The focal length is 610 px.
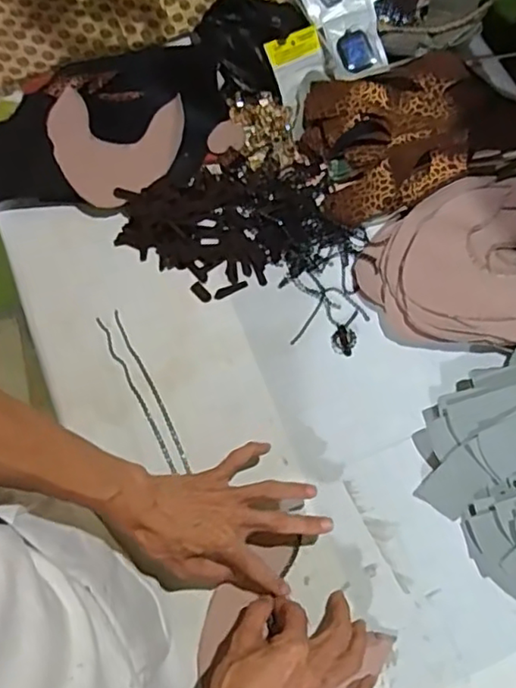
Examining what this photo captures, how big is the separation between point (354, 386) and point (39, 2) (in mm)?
673

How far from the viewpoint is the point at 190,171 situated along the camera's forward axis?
0.754 metres

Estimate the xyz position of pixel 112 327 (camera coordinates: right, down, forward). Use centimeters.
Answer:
(-16.5, -1.9, 69.7)

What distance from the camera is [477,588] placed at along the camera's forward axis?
1.976ft

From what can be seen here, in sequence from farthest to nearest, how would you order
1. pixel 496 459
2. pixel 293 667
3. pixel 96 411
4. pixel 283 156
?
1. pixel 283 156
2. pixel 96 411
3. pixel 496 459
4. pixel 293 667

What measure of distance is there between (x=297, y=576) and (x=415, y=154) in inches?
18.57

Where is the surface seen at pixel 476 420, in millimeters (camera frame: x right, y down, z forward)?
(222, 78, 611)

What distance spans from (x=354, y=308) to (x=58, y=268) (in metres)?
0.352

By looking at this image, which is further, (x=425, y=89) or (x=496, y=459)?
(x=425, y=89)

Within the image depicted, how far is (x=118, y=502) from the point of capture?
502mm

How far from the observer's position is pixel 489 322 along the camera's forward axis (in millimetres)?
651

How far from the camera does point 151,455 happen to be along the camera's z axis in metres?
0.653

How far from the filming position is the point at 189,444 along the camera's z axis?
0.655 metres

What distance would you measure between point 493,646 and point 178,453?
362mm

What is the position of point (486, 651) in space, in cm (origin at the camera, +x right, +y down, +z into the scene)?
(21.9, 29.4, 58.4)

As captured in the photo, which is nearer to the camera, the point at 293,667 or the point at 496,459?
the point at 293,667

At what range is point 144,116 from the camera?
77.9cm

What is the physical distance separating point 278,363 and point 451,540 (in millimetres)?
257

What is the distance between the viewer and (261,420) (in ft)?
2.179

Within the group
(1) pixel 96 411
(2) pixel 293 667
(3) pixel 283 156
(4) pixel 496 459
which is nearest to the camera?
(2) pixel 293 667

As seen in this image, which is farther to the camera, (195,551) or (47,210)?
(47,210)

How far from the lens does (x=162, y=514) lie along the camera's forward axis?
20.95 inches

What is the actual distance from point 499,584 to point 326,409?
0.791ft
